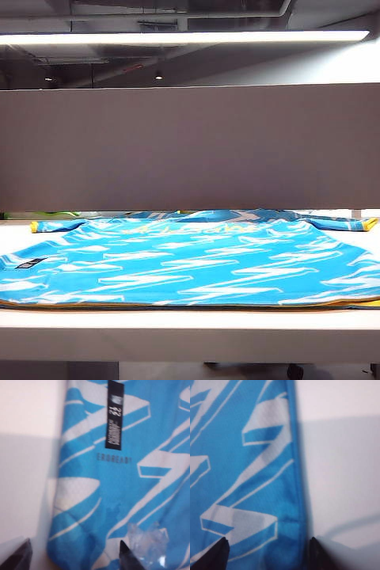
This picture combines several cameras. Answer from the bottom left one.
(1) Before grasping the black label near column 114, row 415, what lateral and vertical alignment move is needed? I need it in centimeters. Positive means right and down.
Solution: [+2.6, -5.3]
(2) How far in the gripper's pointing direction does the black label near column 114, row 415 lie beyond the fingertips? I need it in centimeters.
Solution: 7.6
